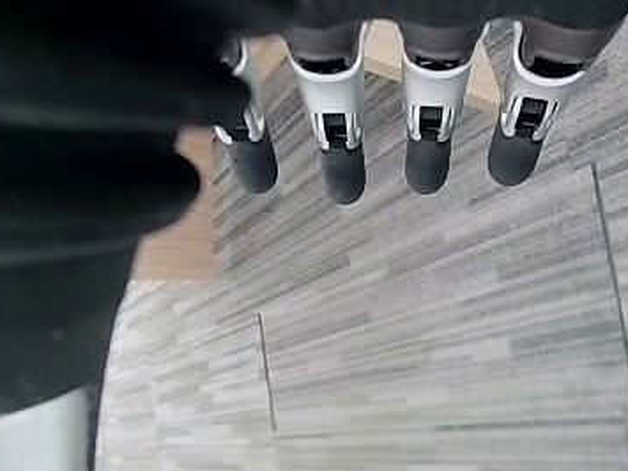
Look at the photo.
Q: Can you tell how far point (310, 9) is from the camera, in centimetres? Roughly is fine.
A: Around 8cm.
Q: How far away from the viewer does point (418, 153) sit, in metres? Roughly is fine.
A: Around 0.20m.
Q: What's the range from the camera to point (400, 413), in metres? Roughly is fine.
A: Around 0.96m.
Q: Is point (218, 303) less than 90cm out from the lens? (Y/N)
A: N.
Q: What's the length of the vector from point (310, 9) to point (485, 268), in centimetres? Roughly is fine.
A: Around 80cm.
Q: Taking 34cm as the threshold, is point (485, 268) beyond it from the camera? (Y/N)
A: Y.
